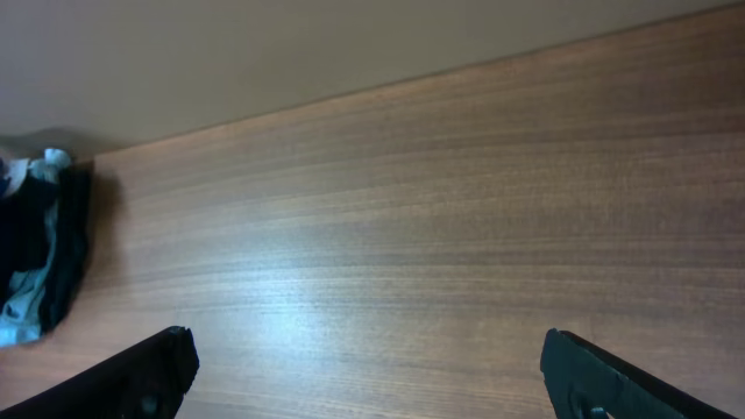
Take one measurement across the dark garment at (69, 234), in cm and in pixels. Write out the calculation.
Real size ≈ 26.2 cm
Opposite edges: (56, 325), (80, 169)
Size in the image = √((80 − 56)² + (325 − 169)²) = 158 px
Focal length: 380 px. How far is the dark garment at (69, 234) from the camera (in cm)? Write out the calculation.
Depth = focal length × real size ÷ size in the image = 380 × 26.2 ÷ 158 = 63.0 cm
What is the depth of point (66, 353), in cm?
55.8
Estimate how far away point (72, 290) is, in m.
0.596
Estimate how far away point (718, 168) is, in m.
0.320
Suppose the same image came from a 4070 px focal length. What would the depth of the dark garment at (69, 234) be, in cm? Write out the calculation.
Depth = focal length × real size ÷ size in the image = 4070 × 26.2 ÷ 158 = 674.9 cm
